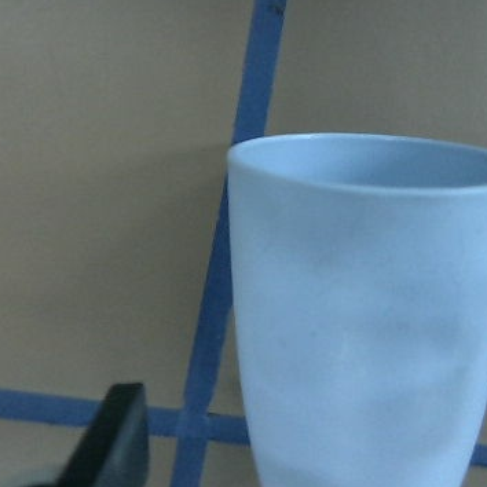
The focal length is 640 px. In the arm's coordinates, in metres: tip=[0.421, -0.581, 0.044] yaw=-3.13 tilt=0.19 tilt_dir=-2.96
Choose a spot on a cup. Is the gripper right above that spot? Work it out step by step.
Cup: at (376, 241)
Where the gripper would land: (336, 394)
Gap right in the image ≈ 0.007 m
Gap up in the image ≈ 0.040 m
Image right, in the arm's axes = (cos(yaw), sin(yaw)) = (cos(-3.13), sin(-3.13)) = (-1.000, -0.012)
Image up, in the arm's axes = (-sin(yaw), cos(yaw)) = (0.012, -1.000)
Move = gap right * image right + gap up * image up = 0.007 * (-1.000, -0.012) + 0.040 * (0.012, -1.000) = (-0.007, -0.040) m
New position = tip + move = (0.421, -0.581) + (-0.007, -0.040) = (0.414, -0.621) m
Length of the move = sqrt((-0.007)^2 + (-0.040)^2) = 0.041 m
Lined up (within 0.02 m)? 0.041 >= 0.02, so no
